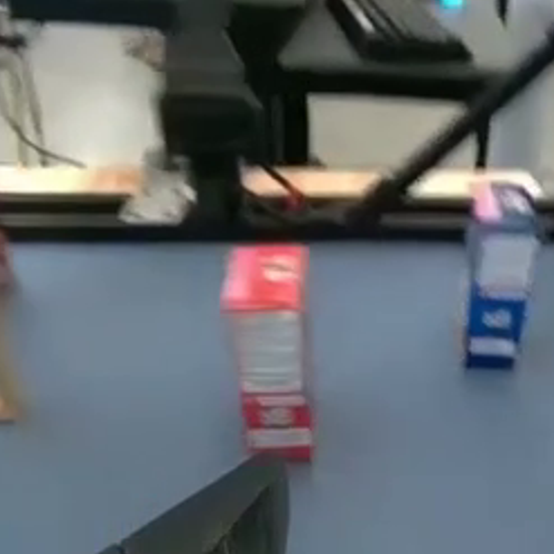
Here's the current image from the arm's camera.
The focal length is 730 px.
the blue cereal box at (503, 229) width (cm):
4.3
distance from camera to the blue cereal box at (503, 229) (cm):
48.8
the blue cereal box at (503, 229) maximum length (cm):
13.3
